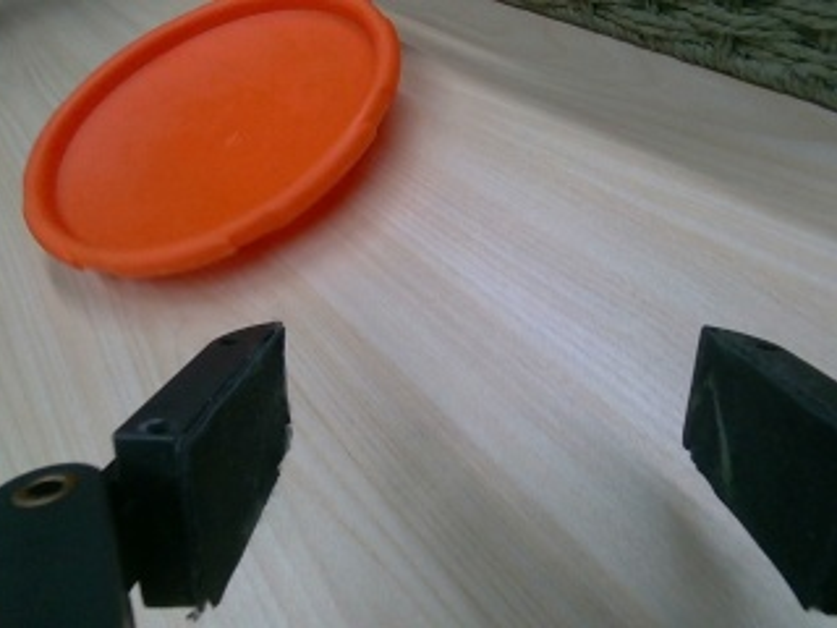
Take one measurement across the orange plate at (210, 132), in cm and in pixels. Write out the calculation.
Physical size ≈ 14.3 cm
Edge pixels: (30, 226), (393, 36)
Apparent size = √((393 − 30)² + (226 − 36)²) = 410 px
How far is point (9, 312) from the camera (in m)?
0.208
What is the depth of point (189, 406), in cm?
6.9
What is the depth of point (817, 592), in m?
0.067
